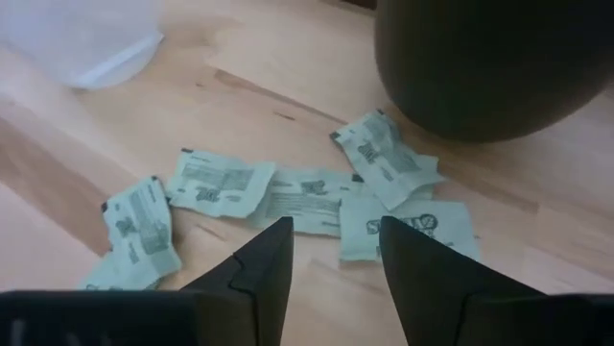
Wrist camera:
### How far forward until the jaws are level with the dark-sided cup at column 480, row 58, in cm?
2.3 cm

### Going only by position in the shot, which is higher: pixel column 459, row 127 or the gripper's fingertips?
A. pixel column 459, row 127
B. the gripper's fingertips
A

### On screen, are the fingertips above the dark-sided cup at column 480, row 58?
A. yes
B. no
B

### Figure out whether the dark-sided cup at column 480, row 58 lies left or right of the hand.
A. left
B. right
B

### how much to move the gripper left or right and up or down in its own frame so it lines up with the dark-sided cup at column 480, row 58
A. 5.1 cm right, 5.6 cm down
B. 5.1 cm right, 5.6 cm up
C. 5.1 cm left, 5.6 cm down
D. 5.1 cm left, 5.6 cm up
B

